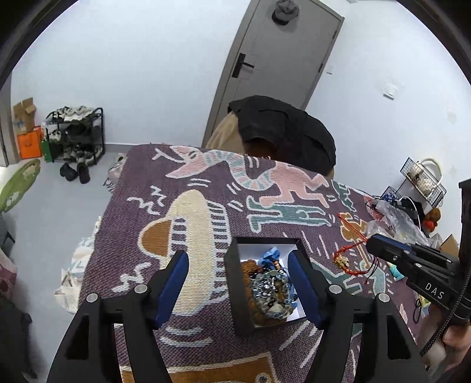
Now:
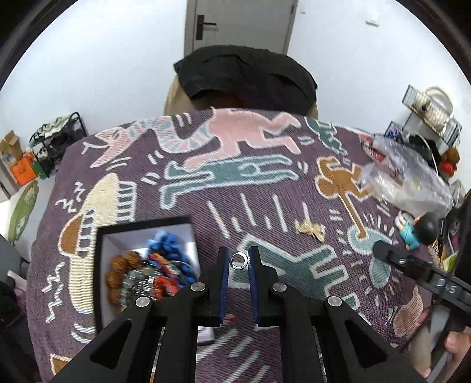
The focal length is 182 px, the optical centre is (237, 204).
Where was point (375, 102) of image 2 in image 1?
[376, 167]
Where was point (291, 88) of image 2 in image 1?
[320, 151]
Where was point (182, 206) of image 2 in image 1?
[266, 232]
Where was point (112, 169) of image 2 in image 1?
[194, 186]
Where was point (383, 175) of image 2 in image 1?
[381, 229]
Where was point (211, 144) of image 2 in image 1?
[272, 188]
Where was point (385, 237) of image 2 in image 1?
[381, 270]
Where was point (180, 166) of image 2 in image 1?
[256, 201]
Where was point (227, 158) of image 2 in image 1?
[287, 203]
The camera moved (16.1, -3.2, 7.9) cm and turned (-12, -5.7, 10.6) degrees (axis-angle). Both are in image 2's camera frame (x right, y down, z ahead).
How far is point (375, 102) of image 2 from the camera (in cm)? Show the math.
Same point in image 1: (376, 167)
Lens distortion: too large to triangulate
Estimated depth ≈ 61.7 cm
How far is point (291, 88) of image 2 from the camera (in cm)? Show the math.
Same point in image 1: (320, 151)
Lens distortion: too large to triangulate
Estimated depth ≈ 46.6 cm
